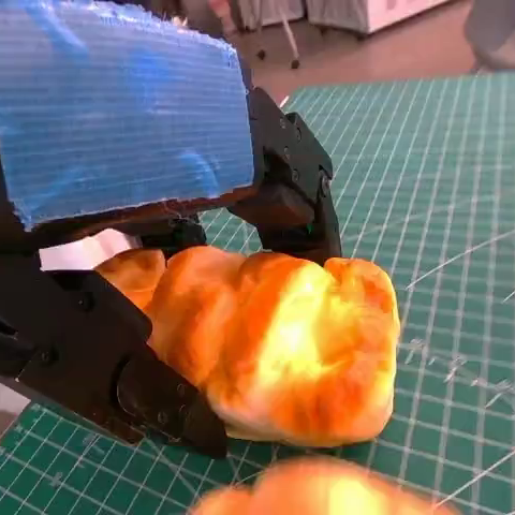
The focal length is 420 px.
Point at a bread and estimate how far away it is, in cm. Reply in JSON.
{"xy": [287, 340], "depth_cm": 11.7}
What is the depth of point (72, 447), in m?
0.156
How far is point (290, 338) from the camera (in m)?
0.117
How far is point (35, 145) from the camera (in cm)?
5.5
